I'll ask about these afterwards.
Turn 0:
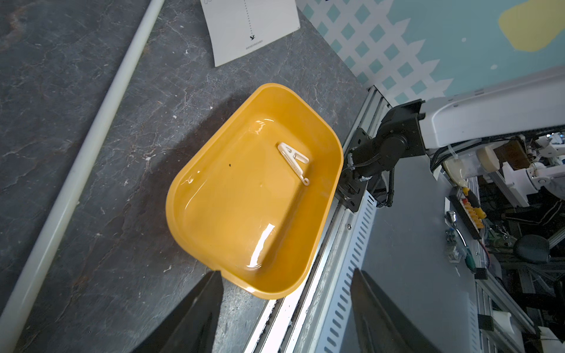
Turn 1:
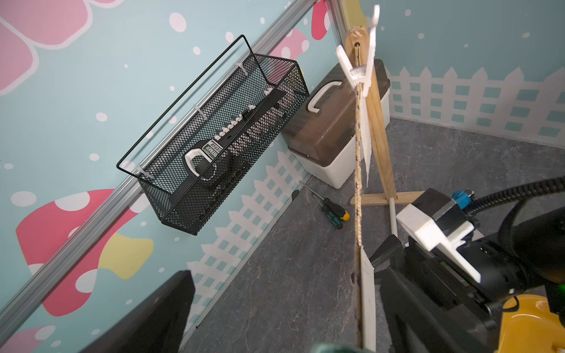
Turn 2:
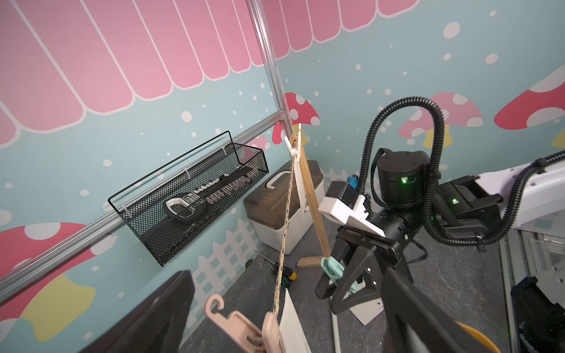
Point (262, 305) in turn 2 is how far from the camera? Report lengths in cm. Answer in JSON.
{"value_cm": 63}

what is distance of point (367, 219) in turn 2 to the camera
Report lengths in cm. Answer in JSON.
{"value_cm": 25}

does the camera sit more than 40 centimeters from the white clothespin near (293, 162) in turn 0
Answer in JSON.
{"value": false}

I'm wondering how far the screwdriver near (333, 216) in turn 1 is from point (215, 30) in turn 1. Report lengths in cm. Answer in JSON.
{"value_cm": 54}

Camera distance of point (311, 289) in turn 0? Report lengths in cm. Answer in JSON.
{"value_cm": 28}

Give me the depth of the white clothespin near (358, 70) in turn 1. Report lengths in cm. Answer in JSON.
{"value_cm": 19}

